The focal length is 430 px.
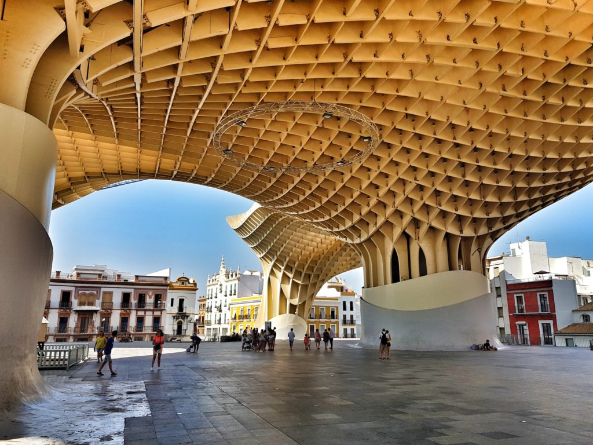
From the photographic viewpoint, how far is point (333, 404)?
372 inches

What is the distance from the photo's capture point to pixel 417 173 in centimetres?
2855

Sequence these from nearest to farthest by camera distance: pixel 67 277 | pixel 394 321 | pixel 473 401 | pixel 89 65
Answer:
pixel 473 401 < pixel 89 65 < pixel 394 321 < pixel 67 277

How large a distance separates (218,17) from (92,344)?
37184 mm

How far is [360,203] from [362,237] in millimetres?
4861

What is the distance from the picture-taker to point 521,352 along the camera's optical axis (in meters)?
29.9

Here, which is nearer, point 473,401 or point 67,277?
point 473,401

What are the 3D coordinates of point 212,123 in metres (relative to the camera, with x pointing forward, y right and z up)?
(22.55, -4.39, 5.14)

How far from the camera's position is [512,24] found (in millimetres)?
15984

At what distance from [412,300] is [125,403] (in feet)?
87.2

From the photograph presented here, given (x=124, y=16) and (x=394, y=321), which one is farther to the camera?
(x=394, y=321)

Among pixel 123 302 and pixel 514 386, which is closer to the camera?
pixel 514 386

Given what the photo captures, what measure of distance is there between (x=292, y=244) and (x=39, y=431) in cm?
4696

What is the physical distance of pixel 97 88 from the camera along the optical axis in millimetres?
16234

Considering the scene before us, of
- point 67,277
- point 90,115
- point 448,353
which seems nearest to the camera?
point 90,115

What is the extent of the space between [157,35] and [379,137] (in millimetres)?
13829

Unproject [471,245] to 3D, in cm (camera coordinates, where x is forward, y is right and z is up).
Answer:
(3453, 1398, -182)

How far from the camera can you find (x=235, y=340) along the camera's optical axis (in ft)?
160

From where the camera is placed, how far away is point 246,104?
67.8 feet

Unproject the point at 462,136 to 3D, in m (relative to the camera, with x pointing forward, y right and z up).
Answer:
(24.38, 9.38, 4.84)

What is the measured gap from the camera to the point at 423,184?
95.3ft

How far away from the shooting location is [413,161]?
2708cm

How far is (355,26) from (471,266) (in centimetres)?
2423
